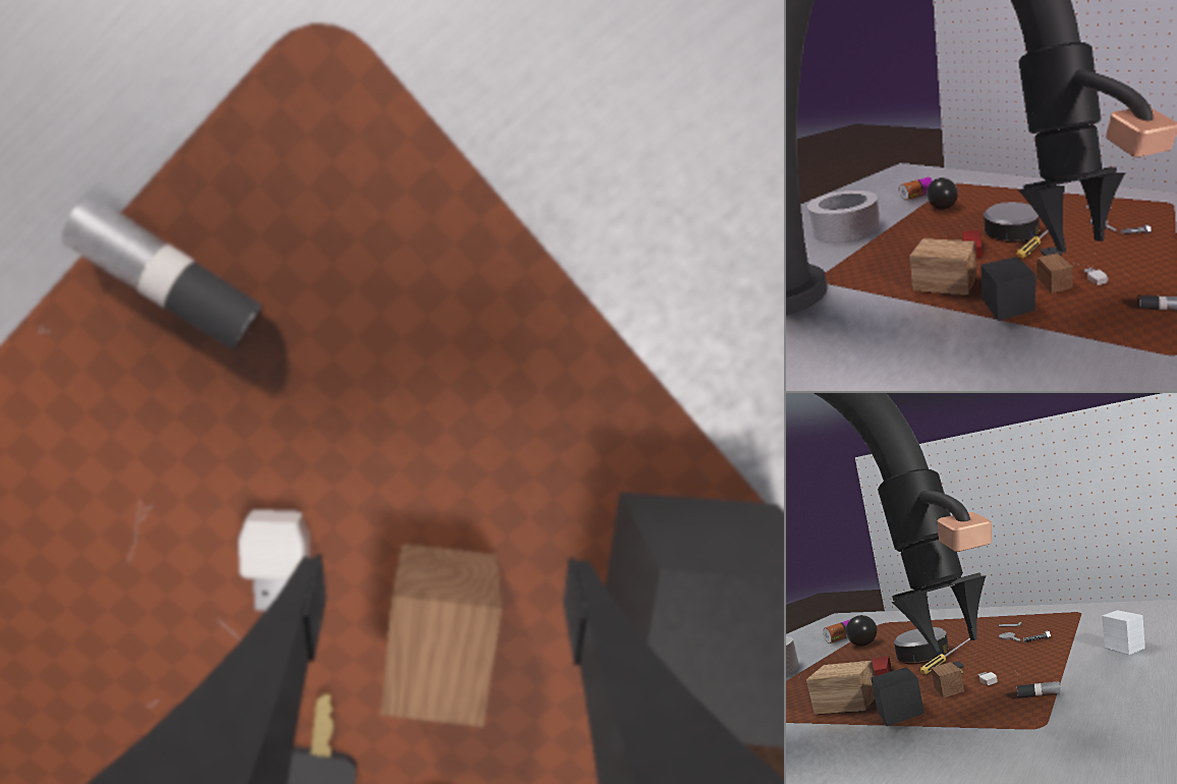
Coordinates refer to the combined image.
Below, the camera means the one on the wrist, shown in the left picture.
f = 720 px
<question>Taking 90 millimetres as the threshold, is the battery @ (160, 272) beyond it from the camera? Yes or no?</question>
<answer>yes</answer>
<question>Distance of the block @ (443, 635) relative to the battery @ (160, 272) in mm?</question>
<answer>117 millimetres</answer>
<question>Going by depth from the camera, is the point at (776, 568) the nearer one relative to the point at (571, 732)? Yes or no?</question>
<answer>yes</answer>
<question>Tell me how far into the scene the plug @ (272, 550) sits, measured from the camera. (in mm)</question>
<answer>207 millimetres</answer>
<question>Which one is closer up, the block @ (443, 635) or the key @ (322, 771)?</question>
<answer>the block</answer>
